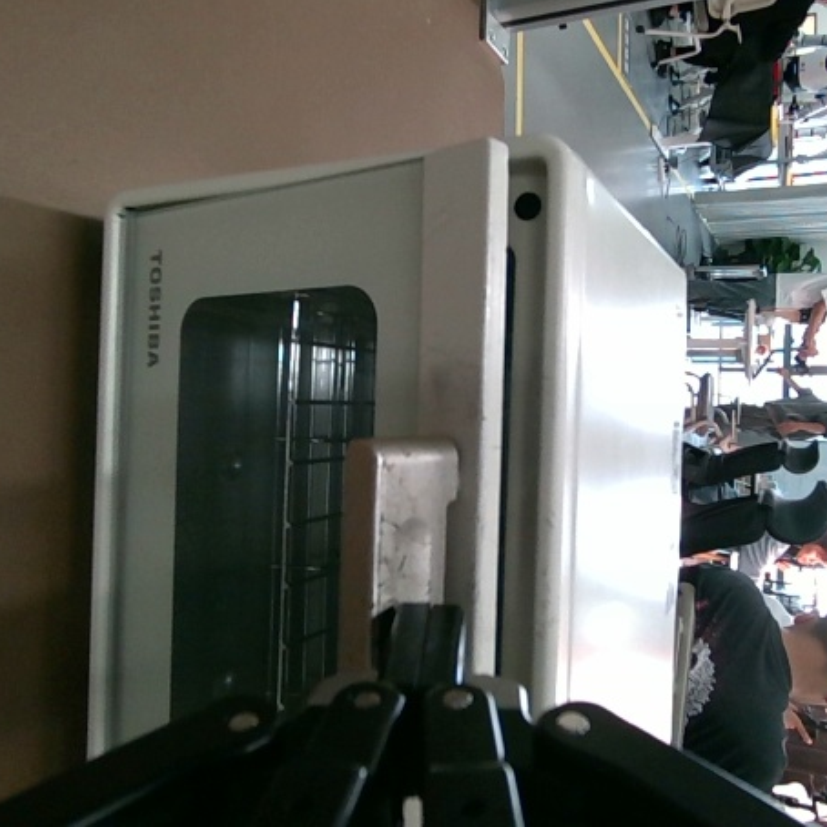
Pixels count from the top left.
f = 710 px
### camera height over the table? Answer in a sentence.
The camera is at 26.5 centimeters.

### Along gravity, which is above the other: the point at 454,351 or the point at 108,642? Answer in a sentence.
It's the point at 454,351.

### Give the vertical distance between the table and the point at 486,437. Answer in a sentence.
Its height is 19.2 centimeters.

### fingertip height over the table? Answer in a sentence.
The tips are 19.1 centimeters up.

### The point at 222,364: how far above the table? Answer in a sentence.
Its height is 7.6 centimeters.

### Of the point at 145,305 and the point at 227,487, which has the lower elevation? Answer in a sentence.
It's the point at 145,305.

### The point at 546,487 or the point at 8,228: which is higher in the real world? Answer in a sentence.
It's the point at 546,487.

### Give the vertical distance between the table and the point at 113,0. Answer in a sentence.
Its height is 0.0 centimeters.

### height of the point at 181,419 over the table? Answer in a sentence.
It's 6.2 centimeters up.

